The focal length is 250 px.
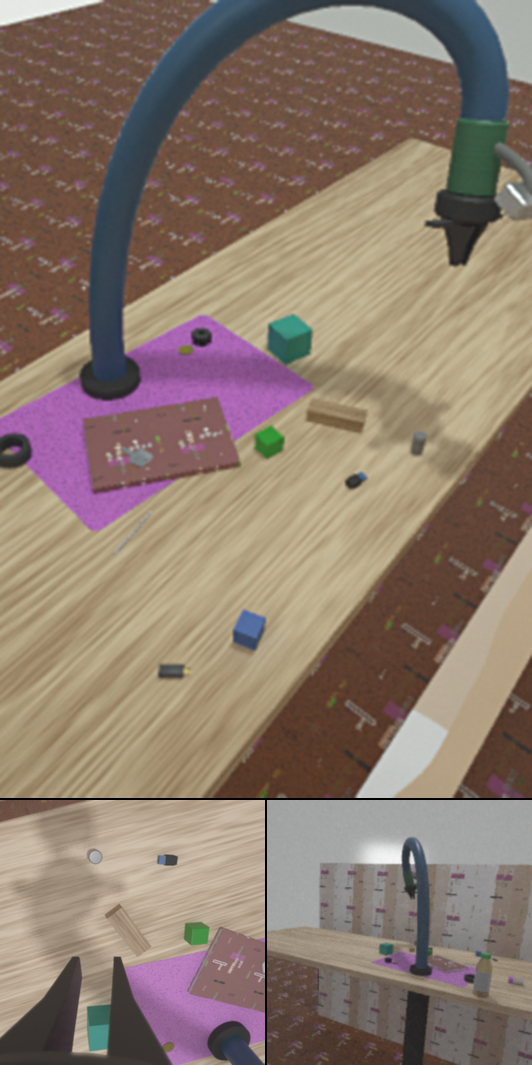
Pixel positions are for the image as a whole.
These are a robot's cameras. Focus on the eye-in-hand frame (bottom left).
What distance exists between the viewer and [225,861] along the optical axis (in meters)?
0.404

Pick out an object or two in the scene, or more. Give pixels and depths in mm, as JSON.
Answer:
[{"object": "plug", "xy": [167, 860], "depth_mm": 367}, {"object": "cylinder", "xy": [94, 856], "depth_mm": 319}, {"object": "book", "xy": [242, 972], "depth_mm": 477}, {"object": "cube", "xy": [196, 933], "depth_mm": 403}, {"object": "block", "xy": [127, 930], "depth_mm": 379}, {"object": "coin", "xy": [168, 1047], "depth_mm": 512}]

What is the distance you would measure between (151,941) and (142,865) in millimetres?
126

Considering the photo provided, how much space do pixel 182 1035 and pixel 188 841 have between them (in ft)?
1.219

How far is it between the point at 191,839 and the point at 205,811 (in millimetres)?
42

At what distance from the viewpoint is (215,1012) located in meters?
0.512

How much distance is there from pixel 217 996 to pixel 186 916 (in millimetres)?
178

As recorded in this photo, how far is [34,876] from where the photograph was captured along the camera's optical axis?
34.1 cm

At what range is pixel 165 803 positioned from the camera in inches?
13.81

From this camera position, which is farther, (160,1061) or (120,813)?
(120,813)

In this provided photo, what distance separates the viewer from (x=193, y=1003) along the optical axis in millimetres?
490

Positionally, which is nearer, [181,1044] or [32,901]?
[32,901]

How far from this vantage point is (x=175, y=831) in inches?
14.48

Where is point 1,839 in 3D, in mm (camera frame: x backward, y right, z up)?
(-316, -169, 119)

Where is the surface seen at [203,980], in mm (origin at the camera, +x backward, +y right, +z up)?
(-462, 130, -88)

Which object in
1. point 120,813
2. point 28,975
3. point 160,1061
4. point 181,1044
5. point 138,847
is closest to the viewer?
point 160,1061

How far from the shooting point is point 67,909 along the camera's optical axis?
368 mm

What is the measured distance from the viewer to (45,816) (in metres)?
0.320
